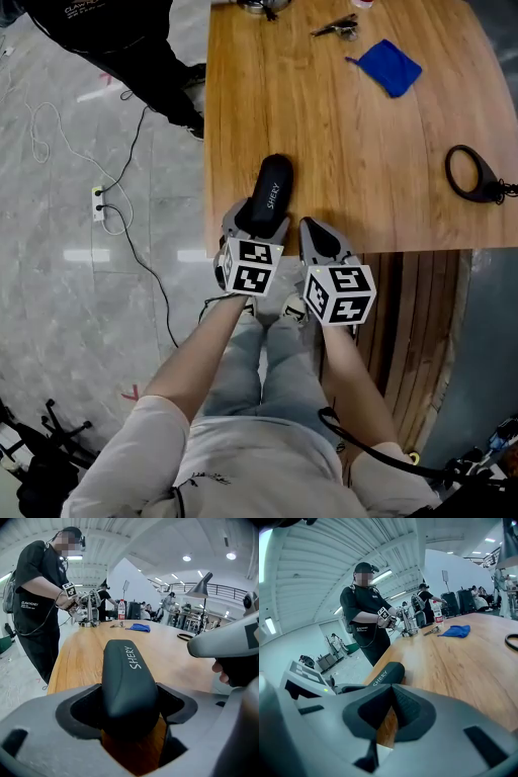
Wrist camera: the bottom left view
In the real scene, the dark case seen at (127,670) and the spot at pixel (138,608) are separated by 161.0 inches, point to point.
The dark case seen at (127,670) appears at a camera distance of 3.9 inches.
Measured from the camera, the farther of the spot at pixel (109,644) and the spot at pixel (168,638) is the spot at pixel (168,638).
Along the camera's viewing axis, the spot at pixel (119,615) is 26.9 inches out.
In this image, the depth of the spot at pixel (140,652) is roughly 9.7 inches.
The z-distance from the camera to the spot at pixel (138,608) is 142.9 inches.
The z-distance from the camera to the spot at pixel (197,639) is 2.8 inches.
